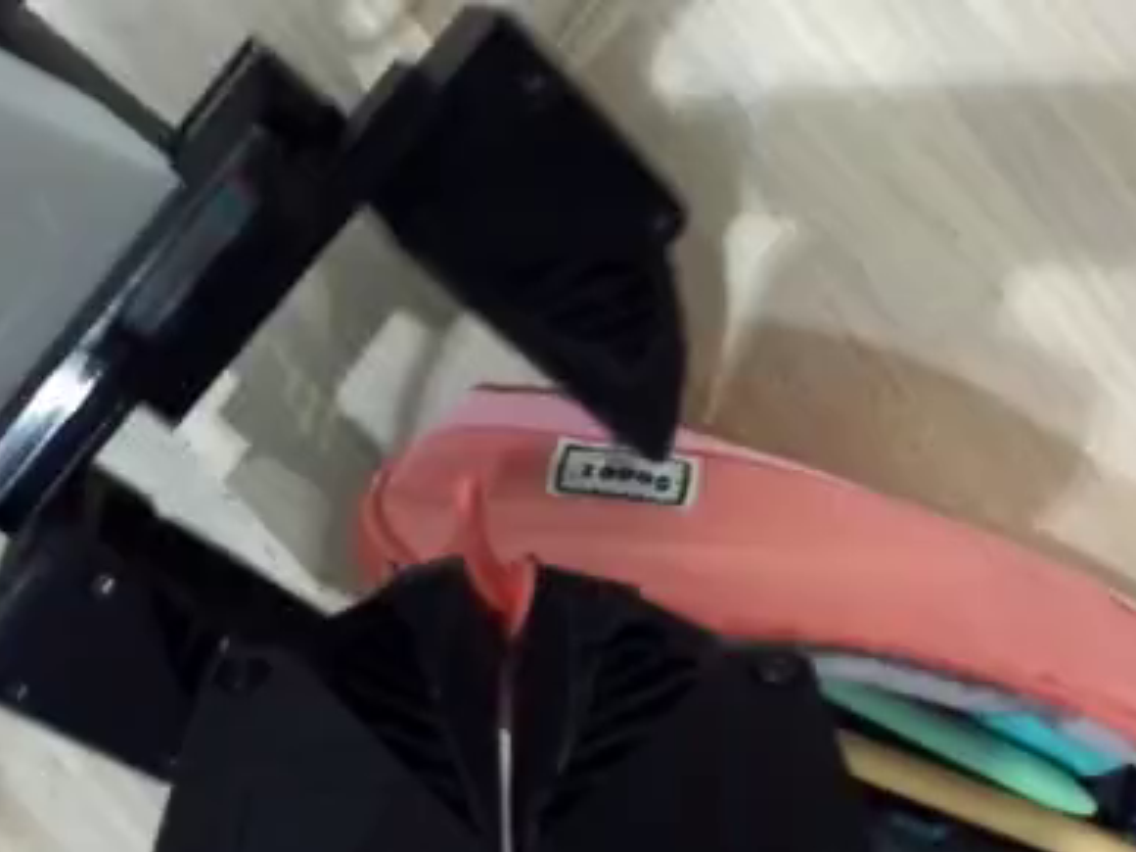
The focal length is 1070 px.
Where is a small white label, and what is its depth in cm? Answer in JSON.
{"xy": [600, 471], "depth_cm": 26.9}
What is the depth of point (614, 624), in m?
0.149
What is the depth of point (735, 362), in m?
0.293
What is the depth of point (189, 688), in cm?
22.0
